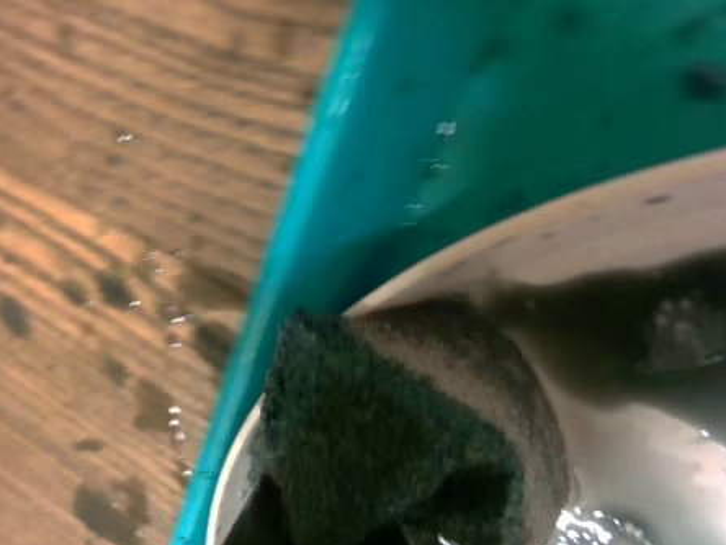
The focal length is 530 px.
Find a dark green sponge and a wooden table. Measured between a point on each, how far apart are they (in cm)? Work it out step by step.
Dark green sponge: at (394, 429), depth ≈ 6.8 cm
Wooden table: at (67, 246), depth ≈ 11.8 cm
Difference in the image plane ≈ 7.1 cm
Depth difference = 11.8 - 6.8 = 5.0 cm
Distance = sqrt(difference in the image plane^2 + depth difference^2) = sqrt(7.1^2 + 5.0^2) = 8.7 cm
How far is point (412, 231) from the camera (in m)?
0.082
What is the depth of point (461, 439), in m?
0.068
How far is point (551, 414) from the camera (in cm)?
8.3
